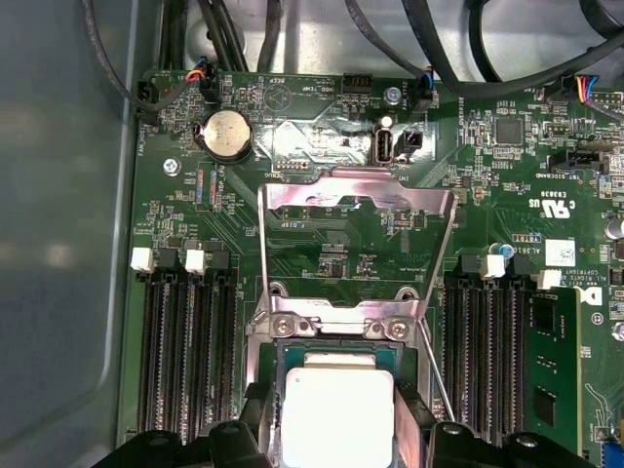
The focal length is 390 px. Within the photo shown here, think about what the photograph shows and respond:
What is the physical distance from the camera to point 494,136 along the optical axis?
0.17 metres

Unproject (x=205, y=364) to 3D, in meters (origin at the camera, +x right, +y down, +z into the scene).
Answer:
(-0.043, 0.052, 0.158)

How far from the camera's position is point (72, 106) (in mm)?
126

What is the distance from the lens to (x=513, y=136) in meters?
0.17

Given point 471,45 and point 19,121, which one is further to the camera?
point 471,45

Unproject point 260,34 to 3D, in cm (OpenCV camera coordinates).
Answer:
(-2.4, -10.0, 18.9)

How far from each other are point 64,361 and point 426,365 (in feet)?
0.44

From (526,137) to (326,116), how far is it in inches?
3.51

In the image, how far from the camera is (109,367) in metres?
0.15

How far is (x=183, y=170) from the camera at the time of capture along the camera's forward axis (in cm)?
16.6

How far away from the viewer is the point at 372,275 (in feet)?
0.54

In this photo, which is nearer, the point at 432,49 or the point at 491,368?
the point at 432,49

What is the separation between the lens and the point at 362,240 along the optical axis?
16.5 cm

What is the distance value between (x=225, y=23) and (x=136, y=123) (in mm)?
64

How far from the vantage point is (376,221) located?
0.542 ft

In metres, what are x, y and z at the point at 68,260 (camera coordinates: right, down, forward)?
(-0.080, 0.008, 0.127)

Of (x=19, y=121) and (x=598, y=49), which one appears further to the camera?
(x=598, y=49)

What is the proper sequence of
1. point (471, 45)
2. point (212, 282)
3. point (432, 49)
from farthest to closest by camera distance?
point (471, 45) → point (212, 282) → point (432, 49)

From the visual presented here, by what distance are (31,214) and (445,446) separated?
0.13 metres

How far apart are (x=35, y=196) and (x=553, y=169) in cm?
19.4

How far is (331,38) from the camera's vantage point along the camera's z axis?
18.6 centimetres

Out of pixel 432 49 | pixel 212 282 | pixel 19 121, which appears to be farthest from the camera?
pixel 212 282

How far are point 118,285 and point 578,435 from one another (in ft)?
0.58
